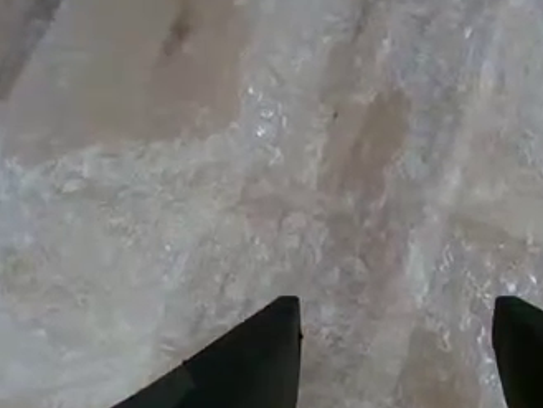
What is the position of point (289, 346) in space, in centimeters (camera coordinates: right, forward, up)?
(0.3, 9.1, -2.4)

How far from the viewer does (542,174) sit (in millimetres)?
202

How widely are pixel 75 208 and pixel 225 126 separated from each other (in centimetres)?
6.4

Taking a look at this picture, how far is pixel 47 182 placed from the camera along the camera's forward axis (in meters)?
0.216

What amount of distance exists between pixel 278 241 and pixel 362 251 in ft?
0.105

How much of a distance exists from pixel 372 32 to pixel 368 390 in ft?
0.474

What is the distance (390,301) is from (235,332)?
0.119 m

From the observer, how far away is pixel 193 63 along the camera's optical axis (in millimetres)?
226

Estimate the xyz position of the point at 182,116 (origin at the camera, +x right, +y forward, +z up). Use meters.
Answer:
(-0.034, 0.220, 0.034)

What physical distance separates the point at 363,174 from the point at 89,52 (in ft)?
0.395

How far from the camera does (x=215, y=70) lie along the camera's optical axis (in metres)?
0.224

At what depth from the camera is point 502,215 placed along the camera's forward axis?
199mm

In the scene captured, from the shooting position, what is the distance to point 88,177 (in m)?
0.215

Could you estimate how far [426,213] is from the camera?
0.202 meters

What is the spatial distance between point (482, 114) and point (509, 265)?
63 mm

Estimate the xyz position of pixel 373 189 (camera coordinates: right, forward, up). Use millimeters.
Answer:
(40, 206, 6)

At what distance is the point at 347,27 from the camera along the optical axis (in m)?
0.226

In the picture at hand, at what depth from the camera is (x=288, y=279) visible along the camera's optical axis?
19.9 centimetres
